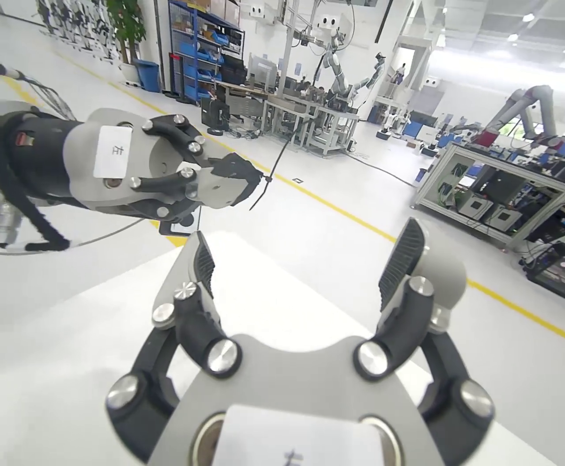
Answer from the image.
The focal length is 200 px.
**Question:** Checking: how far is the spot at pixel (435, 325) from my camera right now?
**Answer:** Somewhere near 7.0 centimetres.

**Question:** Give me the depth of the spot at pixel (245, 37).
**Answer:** Around 443.0 centimetres.

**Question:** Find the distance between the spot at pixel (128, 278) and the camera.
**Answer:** 37.1 centimetres or so.

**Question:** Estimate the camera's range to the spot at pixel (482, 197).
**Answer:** About 241.4 centimetres from the camera.

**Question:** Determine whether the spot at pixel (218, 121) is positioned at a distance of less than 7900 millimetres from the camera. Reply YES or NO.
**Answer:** YES

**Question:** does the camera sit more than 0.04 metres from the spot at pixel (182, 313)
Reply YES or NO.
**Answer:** YES

